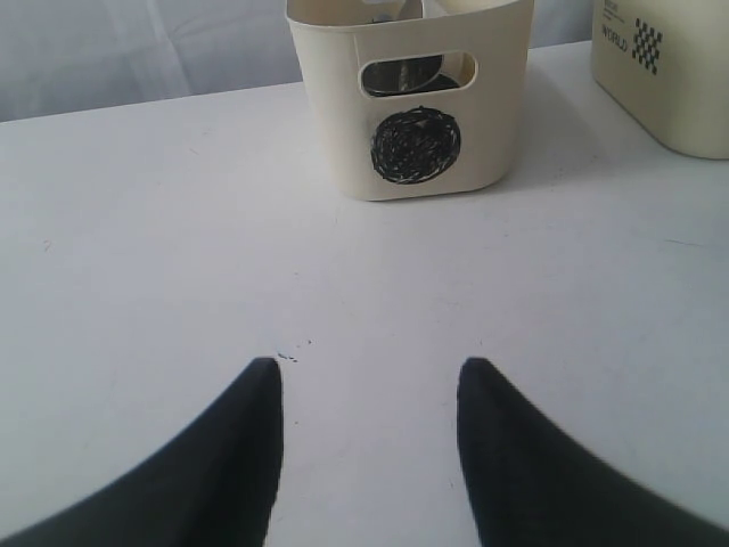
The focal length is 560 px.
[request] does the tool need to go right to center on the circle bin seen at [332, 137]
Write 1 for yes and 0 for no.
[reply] 0
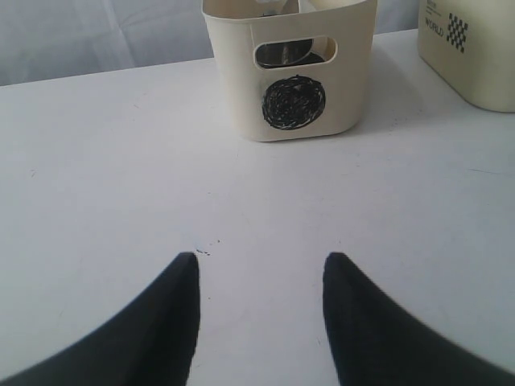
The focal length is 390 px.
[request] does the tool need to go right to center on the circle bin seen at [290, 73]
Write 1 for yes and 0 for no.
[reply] 1
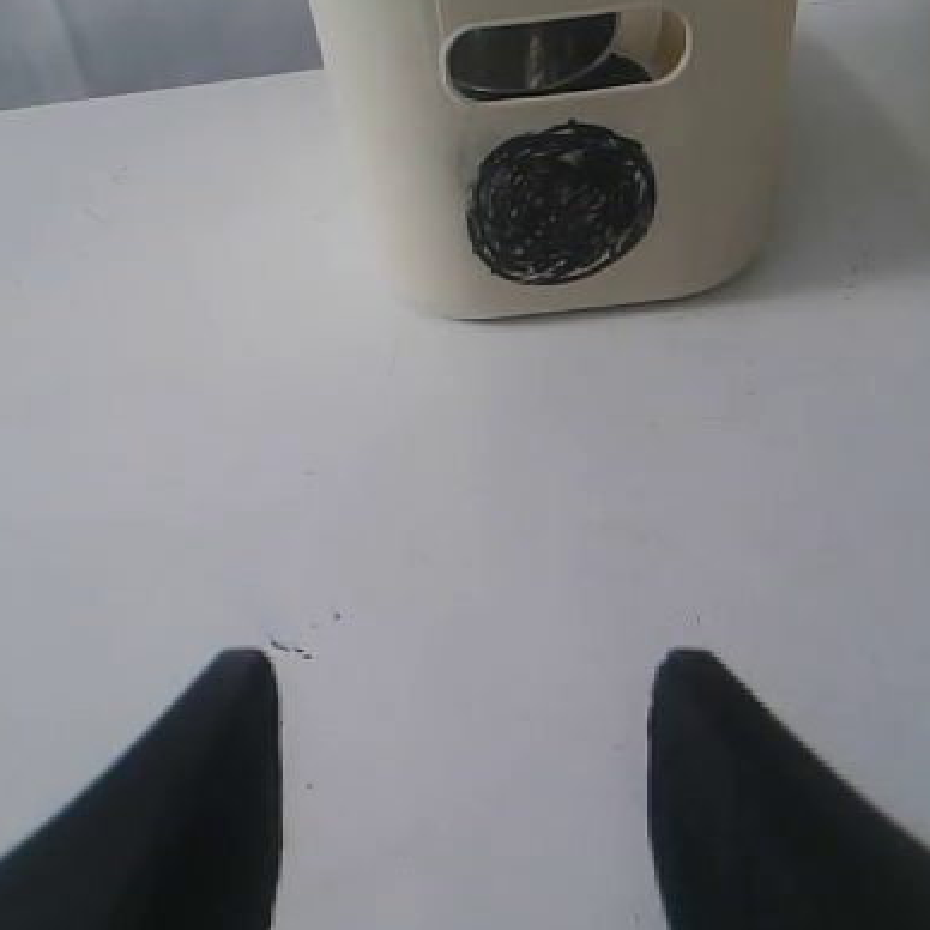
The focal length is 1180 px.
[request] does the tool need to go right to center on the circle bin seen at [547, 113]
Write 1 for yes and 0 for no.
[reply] 1
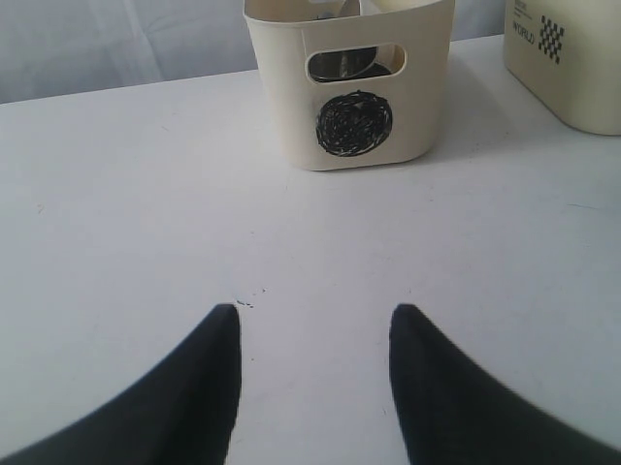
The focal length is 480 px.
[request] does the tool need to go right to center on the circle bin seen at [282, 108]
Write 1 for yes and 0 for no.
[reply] 0
